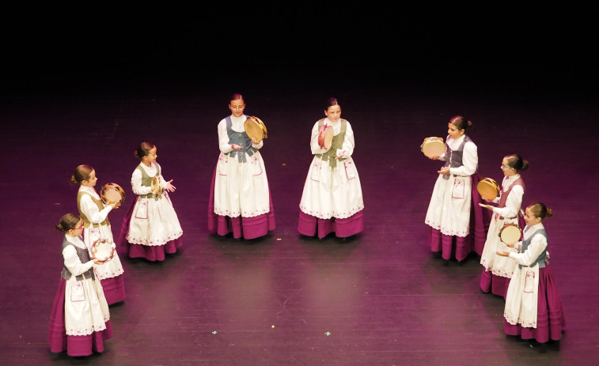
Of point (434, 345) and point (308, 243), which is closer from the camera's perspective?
point (434, 345)

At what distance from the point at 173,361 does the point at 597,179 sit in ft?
20.2

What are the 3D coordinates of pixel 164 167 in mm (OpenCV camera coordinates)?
(-1394, -156, 17161)

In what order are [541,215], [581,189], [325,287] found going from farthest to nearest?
[581,189] → [325,287] → [541,215]

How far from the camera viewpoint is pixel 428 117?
62.6 feet

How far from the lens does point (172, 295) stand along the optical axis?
13.3m

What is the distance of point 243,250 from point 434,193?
1846mm

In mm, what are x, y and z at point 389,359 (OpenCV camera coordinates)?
(647, 1266, 11889)

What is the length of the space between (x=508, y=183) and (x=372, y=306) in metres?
1.48

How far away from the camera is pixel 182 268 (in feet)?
46.0

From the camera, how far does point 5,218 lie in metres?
15.3

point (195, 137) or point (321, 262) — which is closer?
point (321, 262)

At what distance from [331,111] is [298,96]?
6.47 m

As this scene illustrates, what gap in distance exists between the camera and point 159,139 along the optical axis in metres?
18.2

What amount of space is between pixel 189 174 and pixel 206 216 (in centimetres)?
143

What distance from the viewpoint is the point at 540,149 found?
17669mm

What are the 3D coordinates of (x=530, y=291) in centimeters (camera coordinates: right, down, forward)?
(163, 77, 1170)

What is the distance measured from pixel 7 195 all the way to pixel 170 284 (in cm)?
312

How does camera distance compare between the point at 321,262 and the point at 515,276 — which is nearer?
the point at 515,276

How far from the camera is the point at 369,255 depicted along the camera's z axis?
47.0 ft

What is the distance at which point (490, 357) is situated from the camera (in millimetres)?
11881

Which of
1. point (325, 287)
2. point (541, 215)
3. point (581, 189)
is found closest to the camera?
point (541, 215)

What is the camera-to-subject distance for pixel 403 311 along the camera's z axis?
12.9 m
